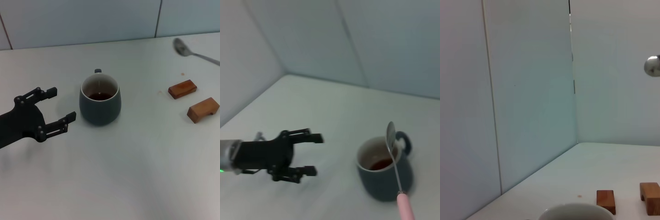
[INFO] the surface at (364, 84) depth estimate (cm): 77.6
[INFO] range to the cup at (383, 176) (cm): 44.0
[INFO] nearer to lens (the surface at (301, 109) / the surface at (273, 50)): surface at (301, 109)
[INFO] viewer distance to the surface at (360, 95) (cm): 76.4
